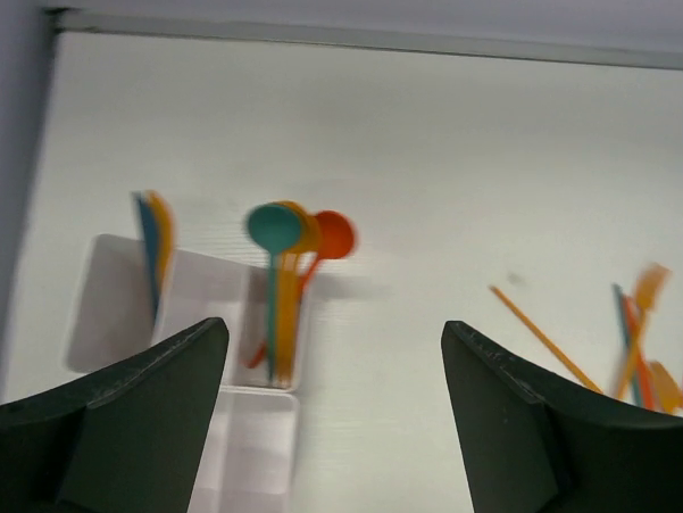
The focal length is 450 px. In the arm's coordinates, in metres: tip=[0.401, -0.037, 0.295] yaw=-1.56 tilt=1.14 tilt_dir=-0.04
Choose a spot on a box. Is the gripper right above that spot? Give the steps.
Box: pixel (255, 451)
Where the gripper would land: (315, 369)
Offset right in the picture: about -0.053 m
Offset up in the picture: about -0.071 m
Picture right, in the arm's axes = (cos(yaw), sin(yaw)) = (cos(-1.56), sin(-1.56)) = (0.011, -1.000)
Picture up, in the arm's axes = (-sin(yaw), cos(yaw)) = (1.000, 0.011)
Move = offset right * picture right + offset up * picture up = -0.053 * (0.011, -1.000) + (-0.071) * (1.000, 0.011) = (-0.072, 0.052) m
Target = tip + move = (0.401, -0.037) + (-0.072, 0.052) = (0.329, 0.015) m
Distance to move = sqrt((-0.072)^2 + 0.052^2) = 0.089 m
Lined up (within 0.02 m)? 0.089 >= 0.02, so no
